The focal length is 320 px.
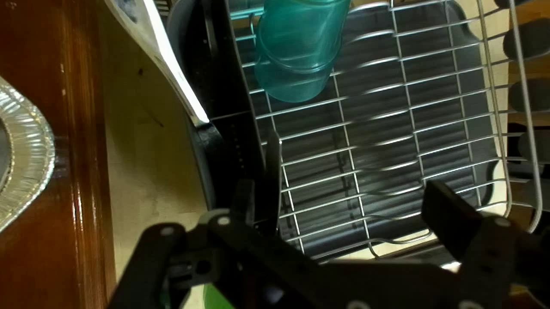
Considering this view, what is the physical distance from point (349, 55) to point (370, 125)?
0.300ft

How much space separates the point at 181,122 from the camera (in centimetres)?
40.4

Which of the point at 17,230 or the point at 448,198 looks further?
the point at 17,230

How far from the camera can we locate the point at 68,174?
242mm

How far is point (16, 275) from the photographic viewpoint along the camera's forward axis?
239 millimetres

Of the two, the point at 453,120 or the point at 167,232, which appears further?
the point at 453,120

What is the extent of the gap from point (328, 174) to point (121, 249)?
280 mm

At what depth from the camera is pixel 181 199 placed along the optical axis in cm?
41.1

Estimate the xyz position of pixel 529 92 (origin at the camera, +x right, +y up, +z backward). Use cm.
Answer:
(28.4, 7.1, -35.6)

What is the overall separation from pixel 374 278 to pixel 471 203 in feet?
1.352

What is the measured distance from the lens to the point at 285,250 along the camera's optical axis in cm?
9.1

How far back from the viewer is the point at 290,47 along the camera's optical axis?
284 mm

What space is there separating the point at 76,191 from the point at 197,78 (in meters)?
0.167

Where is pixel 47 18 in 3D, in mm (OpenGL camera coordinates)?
(-168, 101, -232)

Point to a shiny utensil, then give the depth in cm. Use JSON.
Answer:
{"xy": [171, 64], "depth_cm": 21.4}

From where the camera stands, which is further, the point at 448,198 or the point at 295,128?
the point at 295,128

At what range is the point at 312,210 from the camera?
0.400m

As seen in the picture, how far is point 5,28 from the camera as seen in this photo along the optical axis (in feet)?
0.744
